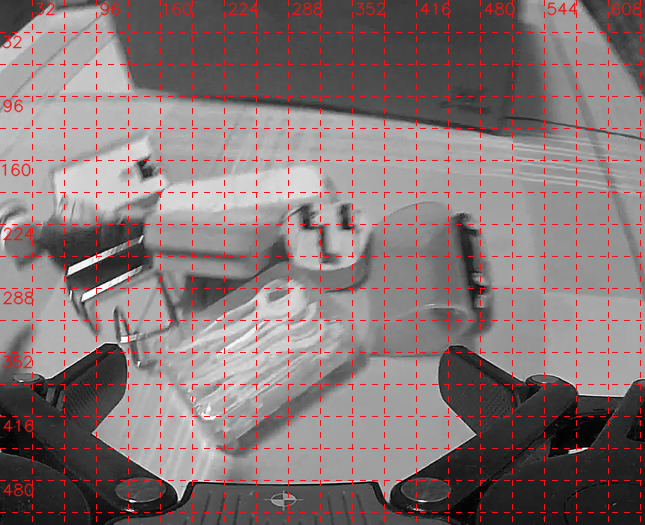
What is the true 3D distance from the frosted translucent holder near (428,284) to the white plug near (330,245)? 6.2 cm.
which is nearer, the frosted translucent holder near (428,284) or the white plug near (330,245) The frosted translucent holder.
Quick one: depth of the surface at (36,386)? 8.3 cm.
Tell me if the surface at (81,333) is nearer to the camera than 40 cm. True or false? True.
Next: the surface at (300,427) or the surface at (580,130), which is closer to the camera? The surface at (300,427).
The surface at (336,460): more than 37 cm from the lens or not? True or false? False.
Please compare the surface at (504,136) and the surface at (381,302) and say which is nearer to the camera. The surface at (381,302).
